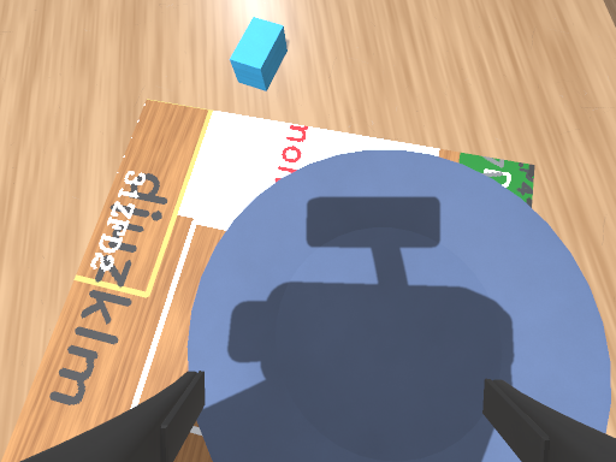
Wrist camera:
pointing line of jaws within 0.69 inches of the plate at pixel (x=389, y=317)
no
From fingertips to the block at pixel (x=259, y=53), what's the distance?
9.0 inches
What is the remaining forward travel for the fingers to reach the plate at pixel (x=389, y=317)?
3.9 inches
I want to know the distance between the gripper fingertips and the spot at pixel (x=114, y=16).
13.8 inches
